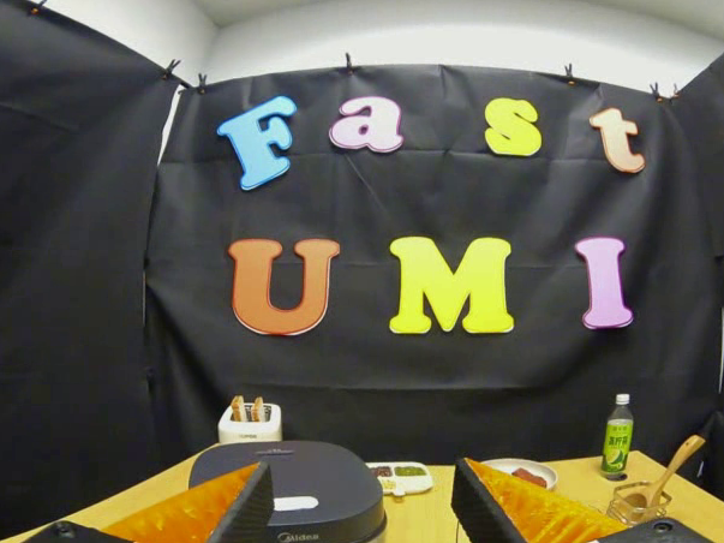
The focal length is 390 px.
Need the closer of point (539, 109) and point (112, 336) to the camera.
point (112, 336)
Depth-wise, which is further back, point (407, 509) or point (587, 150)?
point (587, 150)
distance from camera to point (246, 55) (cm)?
approximately 156.4 centimetres
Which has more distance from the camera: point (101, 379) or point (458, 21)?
point (458, 21)
